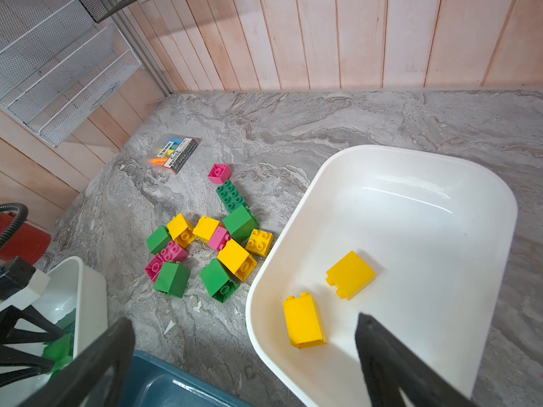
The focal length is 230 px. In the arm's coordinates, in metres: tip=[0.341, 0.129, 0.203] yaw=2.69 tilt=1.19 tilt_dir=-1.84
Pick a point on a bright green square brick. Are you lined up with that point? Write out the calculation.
Bright green square brick: pixel (220, 283)
Going straight down, the gripper lands at: (314, 367)
Error right in the picture ≈ -0.098 m
Error up in the picture ≈ 0.085 m
Picture right, in the arm's axes = (cos(yaw), sin(yaw)) = (cos(2.69), sin(2.69)) = (-0.900, 0.436)
Picture up, in the arm's axes = (-sin(yaw), cos(yaw)) = (-0.436, -0.900)
Move = error right · picture right + error up · picture up = -0.098 · (-0.900, 0.436) + 0.085 · (-0.436, -0.900) = (0.051, -0.119) m
Target = tip + move = (0.341, 0.129) + (0.051, -0.119) = (0.392, 0.010) m
Length of the move = √(0.051² + (-0.119)²) = 0.129 m
Lined up (within 0.02 m)? 0.129 ≥ 0.02, so no
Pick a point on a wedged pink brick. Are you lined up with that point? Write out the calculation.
Wedged pink brick: pixel (220, 238)
Going straight down, the gripper lands at: (314, 367)
Error right in the picture ≈ -0.100 m
Error up in the picture ≈ 0.147 m
Picture right, in the arm's axes = (cos(yaw), sin(yaw)) = (cos(2.69), sin(2.69)) = (-0.900, 0.436)
Picture up, in the arm's axes = (-sin(yaw), cos(yaw)) = (-0.436, -0.900)
Move = error right · picture right + error up · picture up = -0.100 · (-0.900, 0.436) + 0.147 · (-0.436, -0.900) = (0.026, -0.176) m
Target = tip + move = (0.341, 0.129) + (0.026, -0.176) = (0.367, -0.047) m
Length of the move = √(0.026² + (-0.176)²) = 0.178 m
Lined up (within 0.02 m)? 0.178 ≥ 0.02, so no
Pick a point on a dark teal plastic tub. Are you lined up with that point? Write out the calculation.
Dark teal plastic tub: pixel (159, 385)
Going straight down, the gripper lands at: (314, 367)
Error right in the picture ≈ -0.192 m
Error up in the picture ≈ -0.010 m
Picture right, in the arm's axes = (cos(yaw), sin(yaw)) = (cos(2.69), sin(2.69)) = (-0.900, 0.436)
Picture up, in the arm's axes = (-sin(yaw), cos(yaw)) = (-0.436, -0.900)
Move = error right · picture right + error up · picture up = -0.192 · (-0.900, 0.436) + (-0.010) · (-0.436, -0.900) = (0.177, -0.075) m
Target = tip + move = (0.341, 0.129) + (0.177, -0.075) = (0.518, 0.054) m
Length of the move = √(0.177² + (-0.075)²) = 0.192 m
Lined up (within 0.02 m)? 0.192 ≥ 0.02, so no
